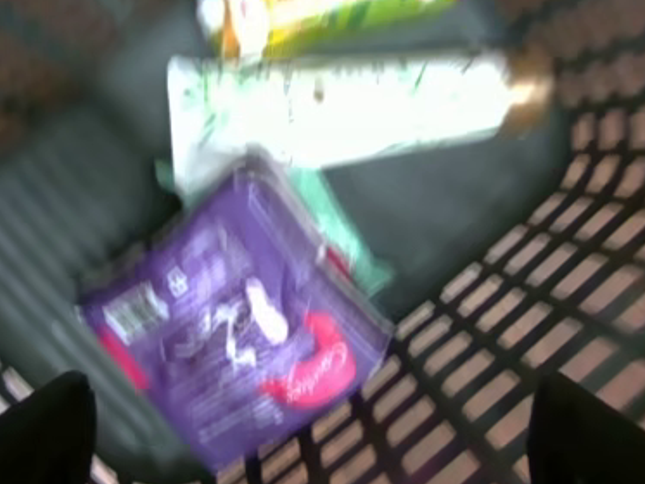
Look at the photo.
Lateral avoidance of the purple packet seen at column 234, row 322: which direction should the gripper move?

right

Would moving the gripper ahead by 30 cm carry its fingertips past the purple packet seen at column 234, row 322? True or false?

true

